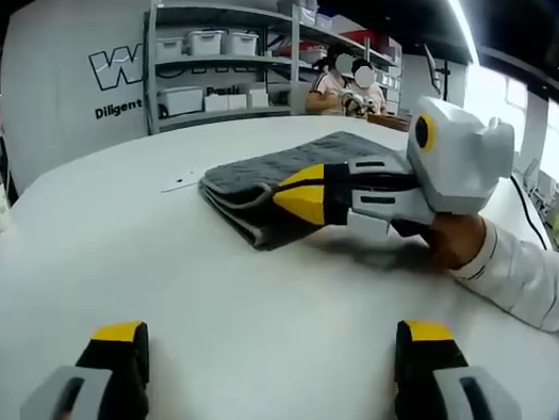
Query: Taking depth into account, what's the distance between the point at (160,48) and the point at (436,177)? Measure in inches. Leave out the unit.
Result: 88.0
Query: Find the depth of the point at (436,177). Measure in inches. Leave out the unit.
Result: 4.8
Query: Need the closer of the point at (160,48) and the point at (302,173) to the camera.
Result: point at (302,173)
Query: How far are the point at (415,360) and the point at (302,173) from each other? Measure in inches. Leave out the unit.
Result: 6.5
Query: Say the depth of the point at (265,84). Measure in inches. Leave out the unit.
Result: 98.7
Query: What's the range from the camera to the point at (308,75)? Measure in inches. Leave out the unit.
Result: 110.2
Query: What distance separates the point at (191,366) from the camera? Measure in inches. Leave out the unit.
Result: 3.8
Query: So is the point at (415,360) further from the camera than 1.1 in, would you say? (yes/no)
Result: yes
